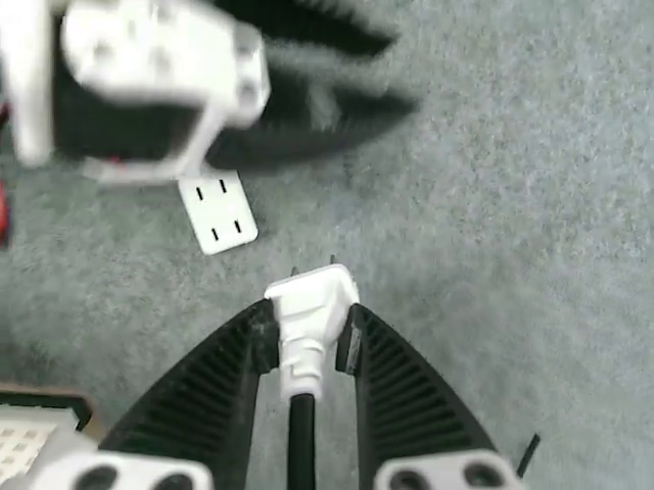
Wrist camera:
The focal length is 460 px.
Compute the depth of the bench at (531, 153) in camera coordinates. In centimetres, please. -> 30.5 centimetres.
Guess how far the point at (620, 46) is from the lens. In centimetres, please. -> 30.7 centimetres.
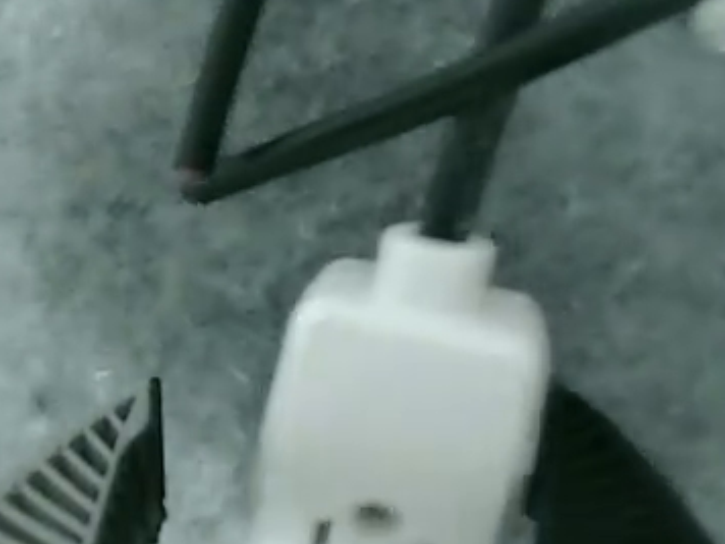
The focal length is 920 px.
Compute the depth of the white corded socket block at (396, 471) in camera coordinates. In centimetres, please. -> 11.5 centimetres.
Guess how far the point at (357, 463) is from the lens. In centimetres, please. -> 11.5 centimetres.
